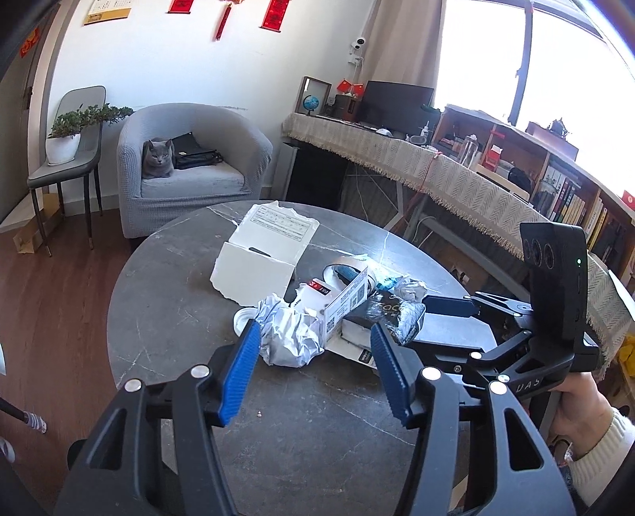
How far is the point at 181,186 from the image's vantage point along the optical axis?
0.853 metres

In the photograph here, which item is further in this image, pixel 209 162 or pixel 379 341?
pixel 209 162

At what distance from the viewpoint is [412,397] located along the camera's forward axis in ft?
0.220

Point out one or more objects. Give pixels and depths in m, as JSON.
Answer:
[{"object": "round table", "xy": [167, 301], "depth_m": 0.192}, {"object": "crumpled paper ball", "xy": [289, 336], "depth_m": 0.163}]

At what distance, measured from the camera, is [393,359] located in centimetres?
8.6

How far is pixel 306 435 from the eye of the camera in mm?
133

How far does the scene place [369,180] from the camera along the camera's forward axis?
1611mm

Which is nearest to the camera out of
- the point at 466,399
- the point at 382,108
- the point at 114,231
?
the point at 466,399

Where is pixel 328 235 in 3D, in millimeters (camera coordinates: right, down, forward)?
(21, -43, 383)

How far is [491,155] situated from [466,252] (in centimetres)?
48.9

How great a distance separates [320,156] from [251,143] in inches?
26.26

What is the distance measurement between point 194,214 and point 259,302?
0.231 meters

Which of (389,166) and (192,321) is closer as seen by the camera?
(192,321)

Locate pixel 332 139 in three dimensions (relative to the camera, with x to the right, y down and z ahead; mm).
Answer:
(96, -686, 1237)

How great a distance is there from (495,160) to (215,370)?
0.980m

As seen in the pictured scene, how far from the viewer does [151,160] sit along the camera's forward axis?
0.717 metres

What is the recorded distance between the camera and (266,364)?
0.173 metres

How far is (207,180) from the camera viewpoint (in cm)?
92.4
